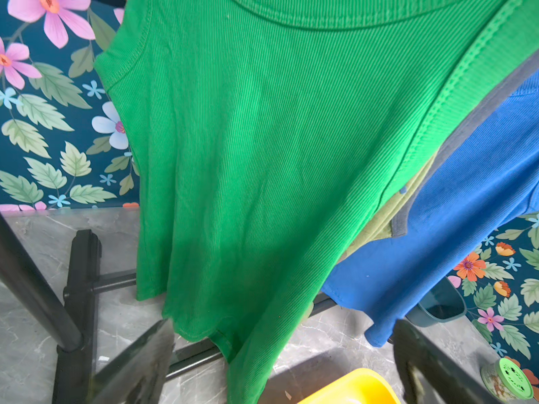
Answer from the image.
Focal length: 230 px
Input: Quick one: fingertip distance to the blue fabric seen at <503, 177>?
A) 24.0 in
B) 16.3 in
C) 11.0 in
Output: C) 11.0 in
